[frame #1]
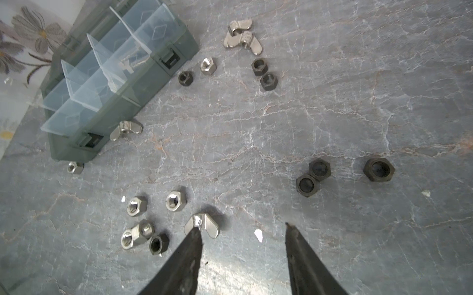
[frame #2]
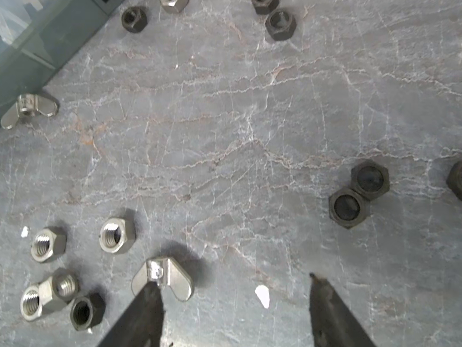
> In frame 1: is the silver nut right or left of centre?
left
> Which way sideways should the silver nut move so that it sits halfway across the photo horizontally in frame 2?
right
